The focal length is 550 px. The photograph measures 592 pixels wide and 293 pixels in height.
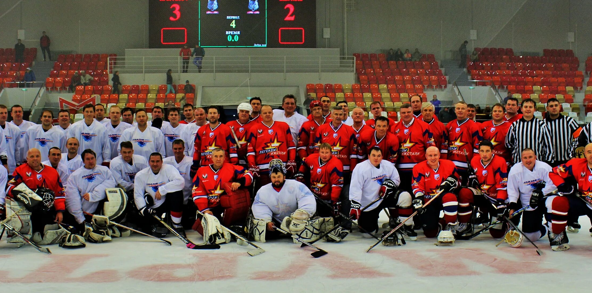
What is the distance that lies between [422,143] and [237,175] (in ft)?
6.00

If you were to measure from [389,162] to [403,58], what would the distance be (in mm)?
7430

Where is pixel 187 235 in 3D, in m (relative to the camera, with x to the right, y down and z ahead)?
(-1.03, 0.84, 5.19)

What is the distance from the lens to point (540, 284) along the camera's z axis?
11.0 feet

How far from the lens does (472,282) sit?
3411 mm

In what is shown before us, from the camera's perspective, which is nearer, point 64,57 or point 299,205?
point 299,205

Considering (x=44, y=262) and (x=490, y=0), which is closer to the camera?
(x=44, y=262)

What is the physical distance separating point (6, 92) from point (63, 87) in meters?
0.97

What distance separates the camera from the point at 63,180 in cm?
523

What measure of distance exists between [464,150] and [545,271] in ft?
6.59

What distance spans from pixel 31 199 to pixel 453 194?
3574 millimetres

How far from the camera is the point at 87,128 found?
6.24m

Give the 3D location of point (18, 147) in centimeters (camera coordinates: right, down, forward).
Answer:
(-309, 1, 609)

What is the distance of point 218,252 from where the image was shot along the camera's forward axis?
14.3 feet

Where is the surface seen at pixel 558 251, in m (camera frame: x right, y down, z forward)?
(2.04, 0.82, 4.31)

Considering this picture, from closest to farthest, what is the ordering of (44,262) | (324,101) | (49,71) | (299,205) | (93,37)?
(44,262) < (299,205) < (324,101) < (49,71) < (93,37)

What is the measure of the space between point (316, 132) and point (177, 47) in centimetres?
923

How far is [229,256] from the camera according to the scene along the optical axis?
4188mm

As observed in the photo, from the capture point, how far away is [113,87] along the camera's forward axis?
37.2ft

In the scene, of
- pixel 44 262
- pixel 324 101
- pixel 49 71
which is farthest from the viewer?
pixel 49 71

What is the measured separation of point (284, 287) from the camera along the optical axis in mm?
3309

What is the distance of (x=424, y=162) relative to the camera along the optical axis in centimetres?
506

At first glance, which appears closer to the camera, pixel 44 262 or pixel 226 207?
pixel 44 262
